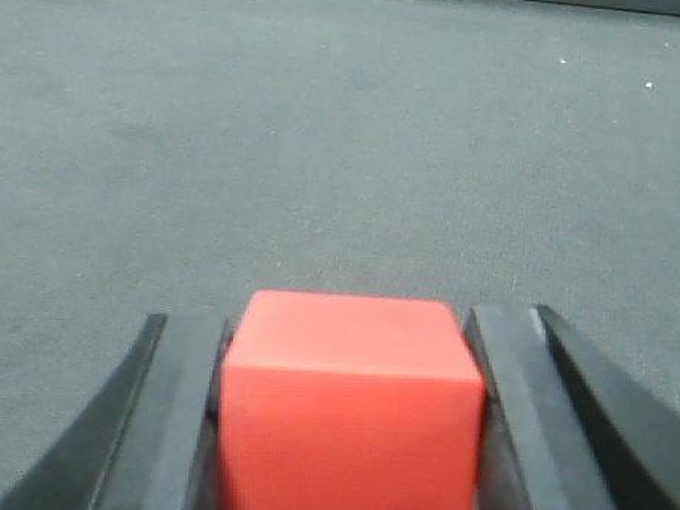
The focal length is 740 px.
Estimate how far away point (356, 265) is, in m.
0.53
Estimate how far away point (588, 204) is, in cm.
59.4
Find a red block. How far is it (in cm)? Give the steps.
Pixel: (350, 395)
Edges: (220, 416), (480, 416)
Size in the image = 480 − 220 = 260 px
Physical size ≈ 3.2 cm
Distance = focal length × physical size / size in the image = 740 × 3.2 / 260 = 9.1 cm
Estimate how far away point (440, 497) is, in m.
0.10
